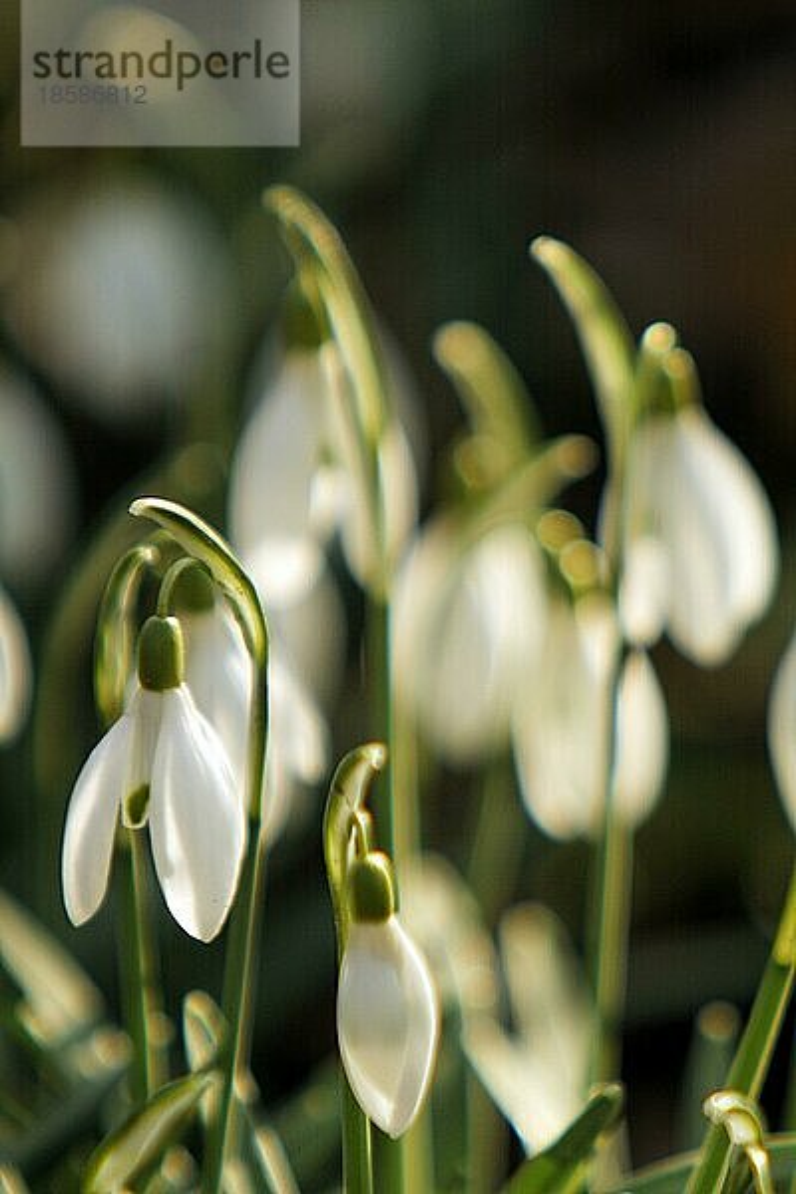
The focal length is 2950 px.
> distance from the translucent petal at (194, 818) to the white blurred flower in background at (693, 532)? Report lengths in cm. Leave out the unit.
7.2
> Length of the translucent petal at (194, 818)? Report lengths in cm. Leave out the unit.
1.9
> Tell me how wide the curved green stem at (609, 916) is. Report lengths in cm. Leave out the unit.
0.3
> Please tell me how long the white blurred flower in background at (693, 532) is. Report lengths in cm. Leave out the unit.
2.9
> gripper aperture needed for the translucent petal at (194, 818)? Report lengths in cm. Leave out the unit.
0.7
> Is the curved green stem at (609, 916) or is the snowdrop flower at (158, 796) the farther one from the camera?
curved green stem
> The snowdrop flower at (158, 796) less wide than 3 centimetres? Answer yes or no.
Yes.
